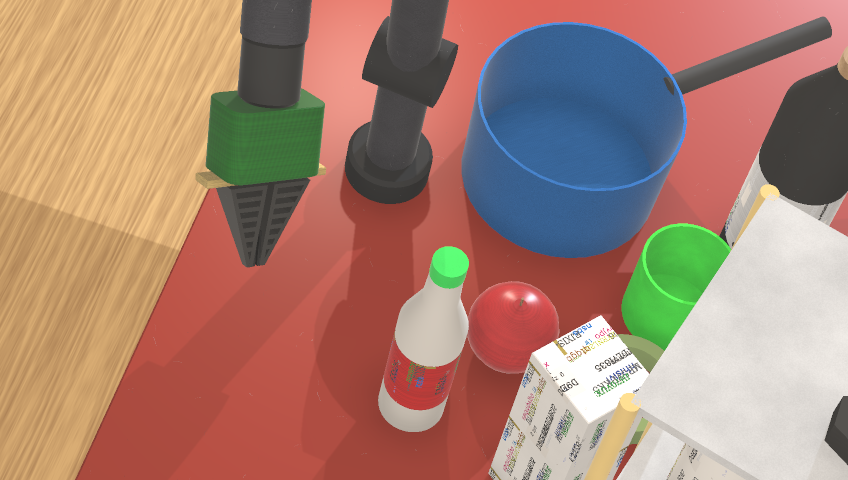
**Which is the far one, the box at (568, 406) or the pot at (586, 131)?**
the pot

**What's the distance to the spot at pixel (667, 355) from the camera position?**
roughly 1.05 m

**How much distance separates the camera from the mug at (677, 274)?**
roughly 1.94 m

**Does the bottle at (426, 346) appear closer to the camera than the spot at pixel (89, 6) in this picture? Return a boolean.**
true

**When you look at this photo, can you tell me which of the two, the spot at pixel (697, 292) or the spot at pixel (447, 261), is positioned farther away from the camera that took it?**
the spot at pixel (697, 292)

